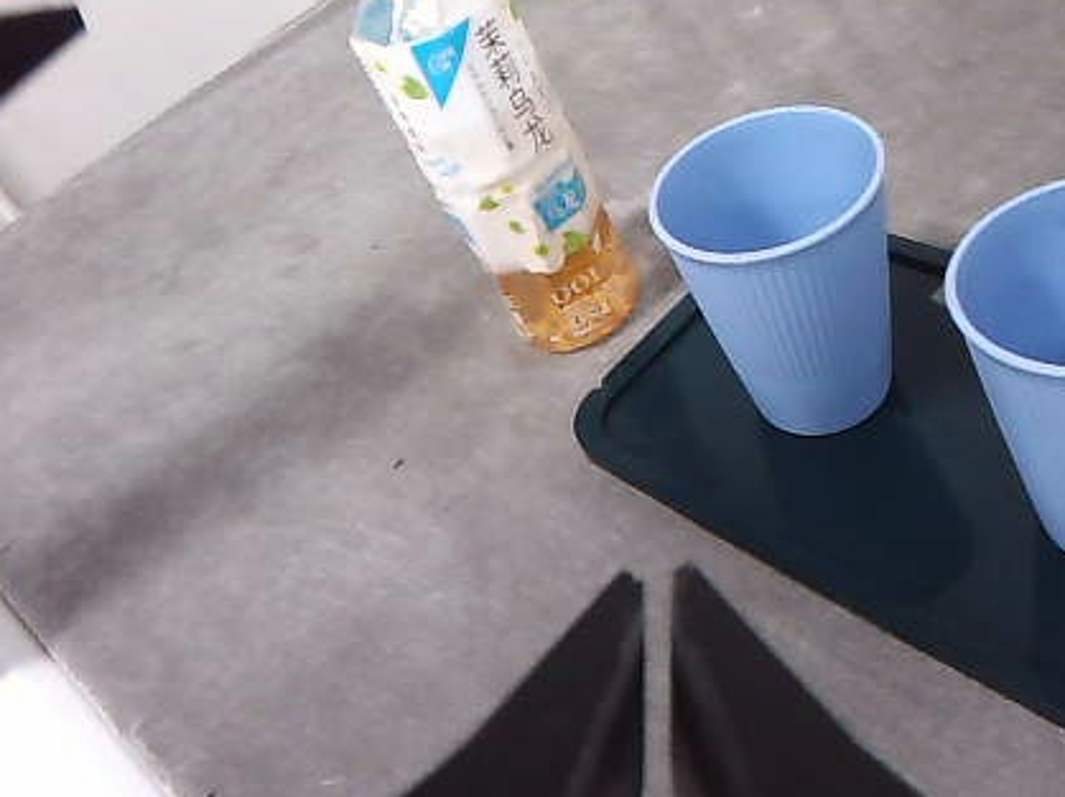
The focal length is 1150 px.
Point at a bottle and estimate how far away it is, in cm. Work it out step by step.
Location: (442, 44)
Edges: (414, 149), (546, 83)
Span in pixels = sqrt((546 - 414)**2 + (149 - 83)**2) = 148 px
Real span ~ 5.7 cm
Depth = focal length * real span / span in pixels = 1150 * 5.7 / 148 = 44.3 cm
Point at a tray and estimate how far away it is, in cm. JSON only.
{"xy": [900, 515], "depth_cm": 39.7}
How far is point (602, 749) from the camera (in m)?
0.09
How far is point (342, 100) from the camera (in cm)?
76.5
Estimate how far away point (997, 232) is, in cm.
33.9
